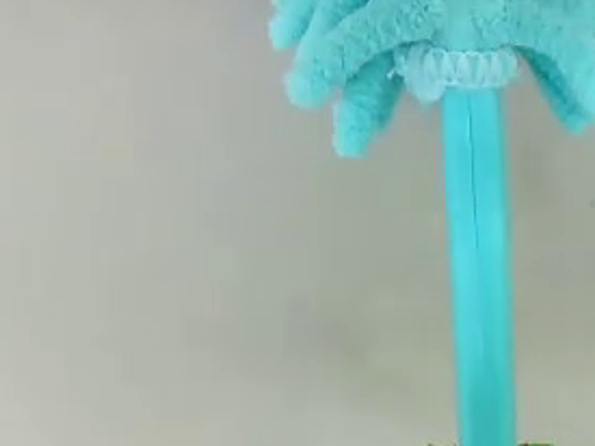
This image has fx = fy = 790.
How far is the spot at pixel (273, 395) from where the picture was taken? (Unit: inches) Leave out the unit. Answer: 11.1
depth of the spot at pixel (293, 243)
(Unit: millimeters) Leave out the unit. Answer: 265
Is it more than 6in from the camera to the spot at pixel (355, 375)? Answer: Yes.
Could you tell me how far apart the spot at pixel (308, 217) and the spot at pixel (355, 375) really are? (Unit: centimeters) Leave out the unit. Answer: 5.9
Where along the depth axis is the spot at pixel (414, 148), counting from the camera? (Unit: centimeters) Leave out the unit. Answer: 24.7
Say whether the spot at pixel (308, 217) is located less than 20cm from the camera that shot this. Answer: No.
